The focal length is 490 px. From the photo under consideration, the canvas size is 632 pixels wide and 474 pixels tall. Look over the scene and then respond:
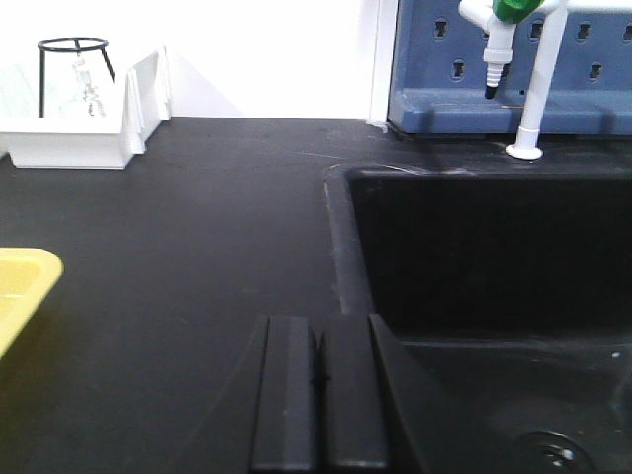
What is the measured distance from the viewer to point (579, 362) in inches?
25.42

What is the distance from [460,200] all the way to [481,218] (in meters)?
0.04

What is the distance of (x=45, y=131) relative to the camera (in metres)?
0.55

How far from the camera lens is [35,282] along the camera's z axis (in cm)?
35.0

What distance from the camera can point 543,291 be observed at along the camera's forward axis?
2.286 ft

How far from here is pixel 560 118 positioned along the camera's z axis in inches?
27.18

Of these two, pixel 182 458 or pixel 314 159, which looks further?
pixel 314 159

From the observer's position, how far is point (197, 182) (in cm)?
57.8

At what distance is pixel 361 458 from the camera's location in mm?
76

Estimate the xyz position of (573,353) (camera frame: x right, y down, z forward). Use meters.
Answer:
(0.348, 0.178, 0.663)

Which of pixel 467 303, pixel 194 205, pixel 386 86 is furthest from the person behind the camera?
pixel 386 86

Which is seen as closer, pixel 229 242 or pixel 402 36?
pixel 229 242

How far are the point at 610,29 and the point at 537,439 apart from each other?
574 mm

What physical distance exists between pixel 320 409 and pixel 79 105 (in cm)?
65.9

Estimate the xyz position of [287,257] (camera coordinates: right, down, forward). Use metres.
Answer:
(-0.025, 0.033, 0.444)

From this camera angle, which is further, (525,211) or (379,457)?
(525,211)

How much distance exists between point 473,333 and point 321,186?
316 mm

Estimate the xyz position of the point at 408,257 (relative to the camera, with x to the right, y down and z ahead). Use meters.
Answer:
(0.126, 0.049, 0.659)

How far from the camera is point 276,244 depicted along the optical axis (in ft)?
1.52

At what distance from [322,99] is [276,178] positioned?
0.24 metres

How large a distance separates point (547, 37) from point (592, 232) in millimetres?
261

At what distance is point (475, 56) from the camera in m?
0.73

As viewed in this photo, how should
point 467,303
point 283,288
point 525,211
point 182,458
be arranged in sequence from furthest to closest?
point 467,303 → point 525,211 → point 283,288 → point 182,458
